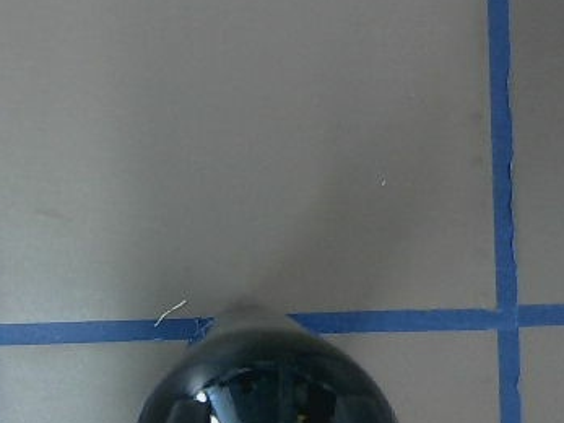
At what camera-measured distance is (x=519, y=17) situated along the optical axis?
35.6 cm

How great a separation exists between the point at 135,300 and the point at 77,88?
4.03 inches

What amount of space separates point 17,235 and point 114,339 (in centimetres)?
6.7

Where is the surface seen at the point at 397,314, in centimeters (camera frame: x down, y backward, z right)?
(4.8, -35.8, 5.3)

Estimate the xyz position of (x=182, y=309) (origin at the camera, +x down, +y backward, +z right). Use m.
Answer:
(0.046, -0.350, -0.046)

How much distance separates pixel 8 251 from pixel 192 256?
0.282 ft

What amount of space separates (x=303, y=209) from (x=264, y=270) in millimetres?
34

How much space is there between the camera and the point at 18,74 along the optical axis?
0.340 metres

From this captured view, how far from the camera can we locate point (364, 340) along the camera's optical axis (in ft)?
1.172

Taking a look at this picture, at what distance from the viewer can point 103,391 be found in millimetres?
349

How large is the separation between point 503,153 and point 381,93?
6.3cm

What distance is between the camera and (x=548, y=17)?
357 mm

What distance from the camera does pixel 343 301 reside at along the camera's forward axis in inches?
14.01

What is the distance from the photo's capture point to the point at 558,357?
36.4 cm

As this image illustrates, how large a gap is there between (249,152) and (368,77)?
0.065 meters

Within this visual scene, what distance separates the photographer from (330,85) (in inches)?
13.81

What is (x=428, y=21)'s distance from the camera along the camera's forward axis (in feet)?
1.157

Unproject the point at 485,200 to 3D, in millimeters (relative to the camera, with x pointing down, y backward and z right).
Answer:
(-5, -358, 93)
